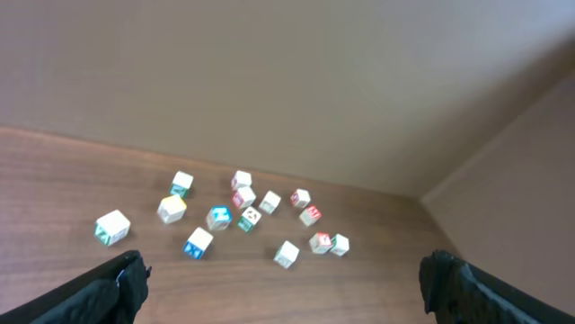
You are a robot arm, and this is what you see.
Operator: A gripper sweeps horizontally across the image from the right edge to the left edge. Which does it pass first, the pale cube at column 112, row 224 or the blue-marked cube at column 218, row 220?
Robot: the blue-marked cube
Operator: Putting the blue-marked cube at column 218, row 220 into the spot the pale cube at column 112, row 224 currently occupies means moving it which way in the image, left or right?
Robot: left
